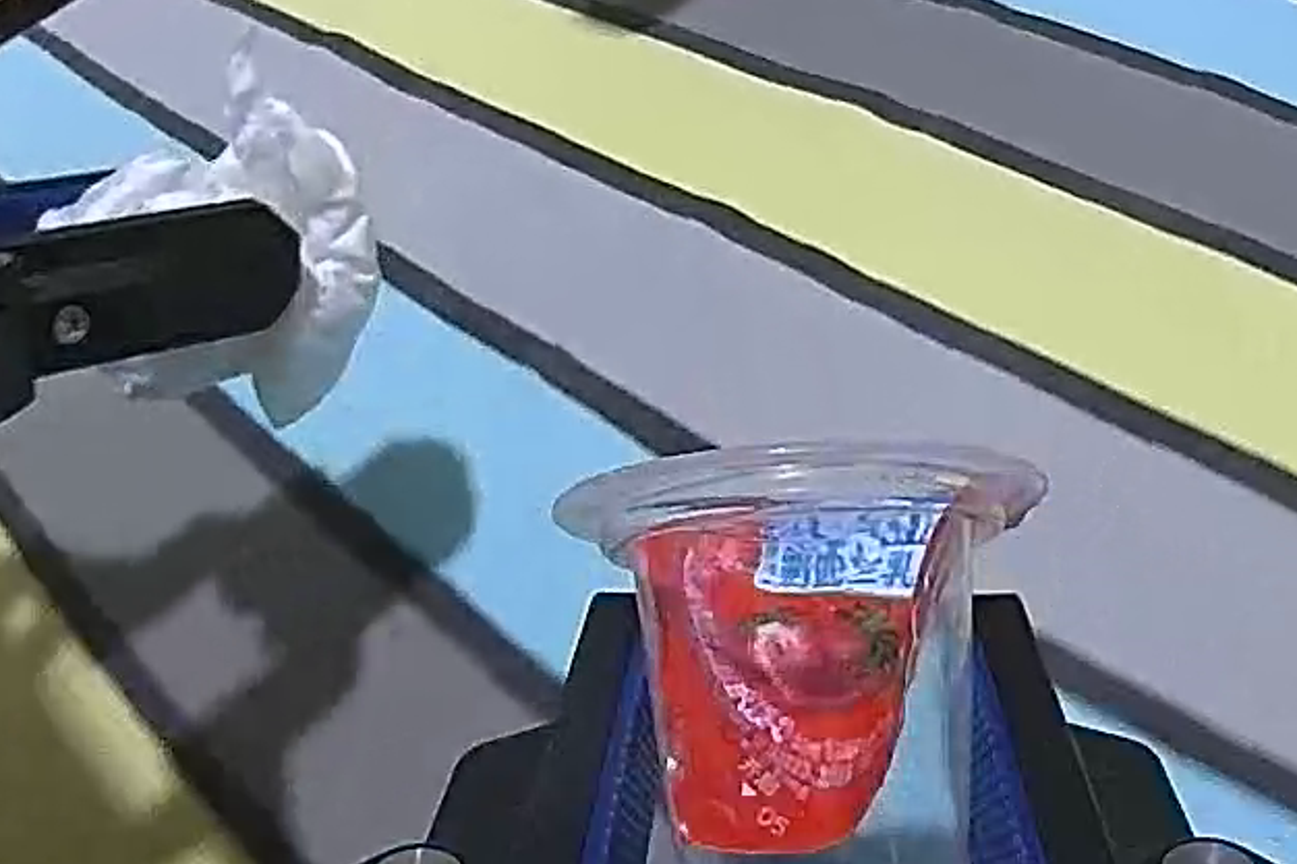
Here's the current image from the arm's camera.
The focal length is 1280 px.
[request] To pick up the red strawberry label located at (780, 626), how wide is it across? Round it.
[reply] 2 cm
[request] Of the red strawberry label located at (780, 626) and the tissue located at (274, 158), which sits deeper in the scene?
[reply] the tissue
